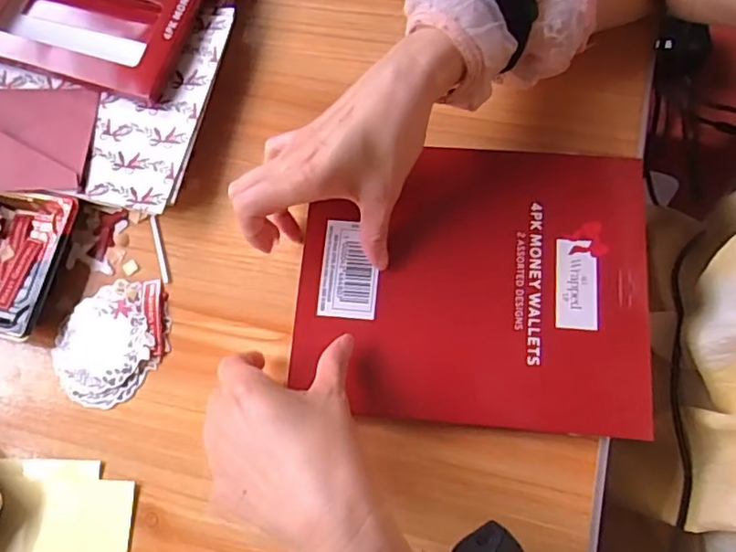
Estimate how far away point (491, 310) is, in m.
0.39
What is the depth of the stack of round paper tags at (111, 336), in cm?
42.4
